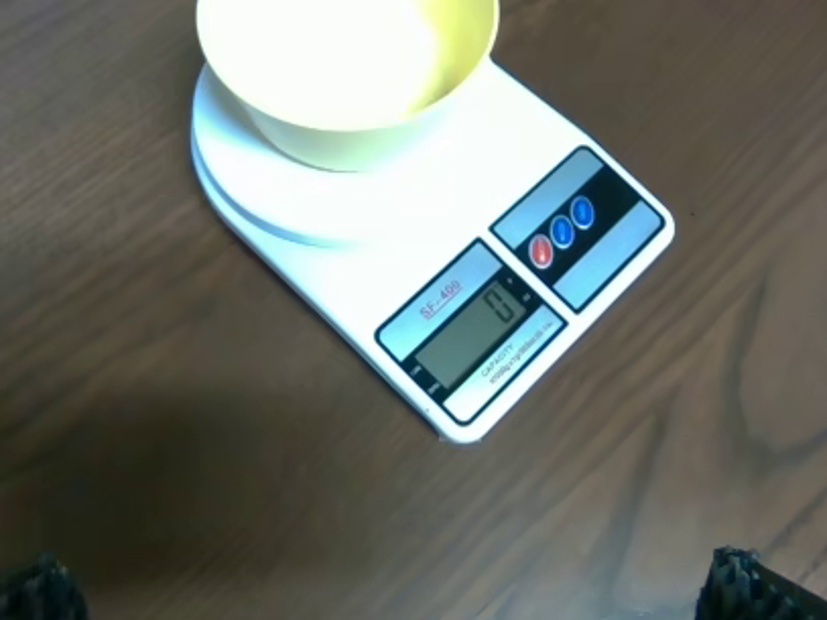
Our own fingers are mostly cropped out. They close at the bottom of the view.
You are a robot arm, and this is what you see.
Lining up with the pale yellow bowl at (342,70) — what's the left/right and up/down move for the gripper, in cm?
2.3 left and 6.1 up
Which way should I jog the tool to line it up with the white scale at (460,253), left or right?
right
Given the gripper's current pointing direction, how far ahead of the fingertips is the white scale at (460,253), in cm?
21.3
